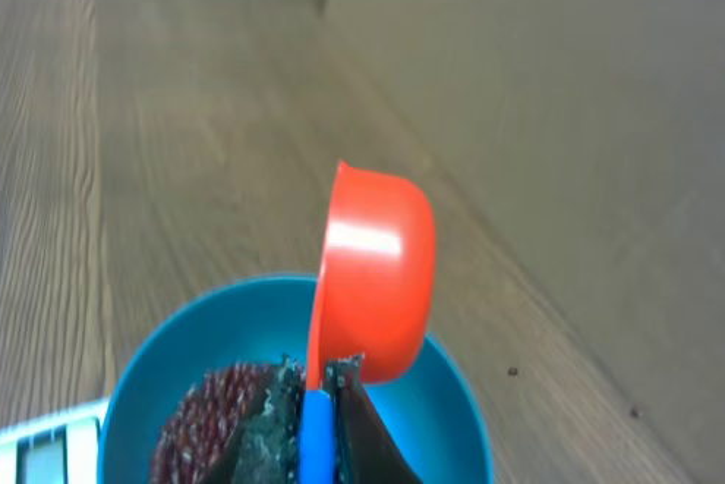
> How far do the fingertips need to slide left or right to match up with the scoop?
For the scoop: 0.012 m right.
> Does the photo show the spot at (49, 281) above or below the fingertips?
In the photo, the spot at (49, 281) is above the fingertips.
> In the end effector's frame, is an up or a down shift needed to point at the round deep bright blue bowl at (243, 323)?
To aim directly at the round deep bright blue bowl at (243, 323), the end effector must shift, in its own frame, down.
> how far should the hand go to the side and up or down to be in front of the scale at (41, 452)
0.153 m left and 0.149 m down in the gripper's frame.
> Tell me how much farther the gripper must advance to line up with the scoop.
Something like 0.028 m.
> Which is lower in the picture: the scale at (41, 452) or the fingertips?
In the picture, the scale at (41, 452) appears lower than the fingertips.
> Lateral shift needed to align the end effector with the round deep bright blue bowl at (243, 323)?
Roughly 0.048 m left for the round deep bright blue bowl.
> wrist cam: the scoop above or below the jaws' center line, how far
Target offset 0.014 m up.
